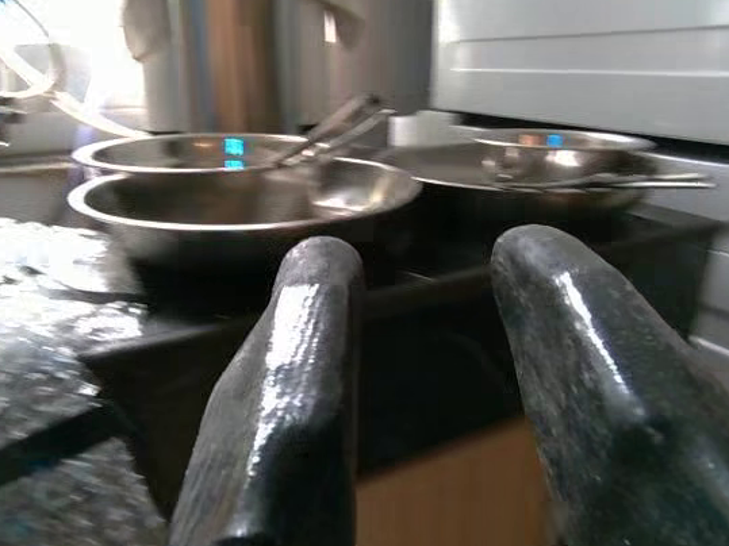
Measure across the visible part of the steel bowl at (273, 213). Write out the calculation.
True span ~ 13.6 cm
Opposite edges: (105, 226), (407, 204)
Span in the image = sqrt((407 - 105)**2 + (226 - 204)**2) = 303 px
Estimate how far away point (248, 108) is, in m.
0.484
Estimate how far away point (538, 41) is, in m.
0.520
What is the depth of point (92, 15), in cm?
60.7
